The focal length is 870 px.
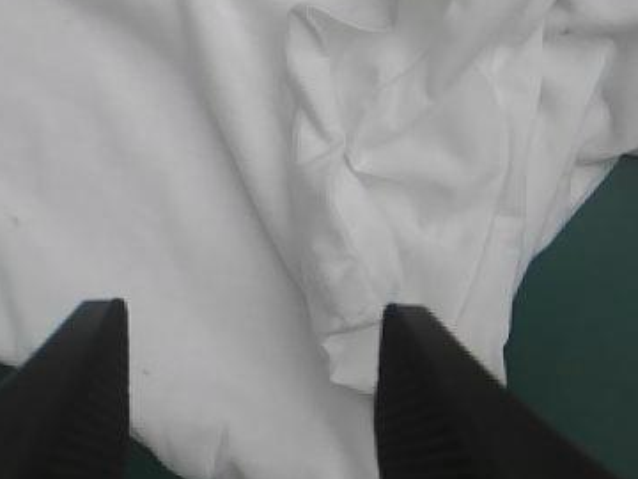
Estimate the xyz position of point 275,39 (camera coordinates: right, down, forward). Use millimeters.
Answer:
(-16, -77, 331)

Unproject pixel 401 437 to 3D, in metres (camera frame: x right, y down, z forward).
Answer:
(0.010, 0.023, 0.110)

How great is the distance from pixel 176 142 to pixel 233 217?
0.122 ft

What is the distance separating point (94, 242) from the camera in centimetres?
34.5

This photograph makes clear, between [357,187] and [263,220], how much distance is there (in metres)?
0.039

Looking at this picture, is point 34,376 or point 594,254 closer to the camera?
point 34,376

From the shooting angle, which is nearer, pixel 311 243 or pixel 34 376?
pixel 34 376

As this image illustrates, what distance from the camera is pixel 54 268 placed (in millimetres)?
347

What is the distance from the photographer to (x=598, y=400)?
32.8cm

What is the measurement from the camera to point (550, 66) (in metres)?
0.320

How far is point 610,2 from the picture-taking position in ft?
1.008

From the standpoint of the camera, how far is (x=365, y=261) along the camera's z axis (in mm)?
317

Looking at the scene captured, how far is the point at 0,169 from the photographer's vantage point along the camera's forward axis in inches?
13.67

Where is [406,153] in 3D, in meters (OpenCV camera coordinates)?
(0.033, -0.032, 0.327)

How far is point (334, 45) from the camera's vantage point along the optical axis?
0.329 m

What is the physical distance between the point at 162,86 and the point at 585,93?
158mm

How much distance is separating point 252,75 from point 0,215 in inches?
4.63

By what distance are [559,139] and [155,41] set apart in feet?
0.515

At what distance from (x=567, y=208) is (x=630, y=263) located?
0.028m

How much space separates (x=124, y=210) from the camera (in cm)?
34.3

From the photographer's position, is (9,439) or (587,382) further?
(587,382)
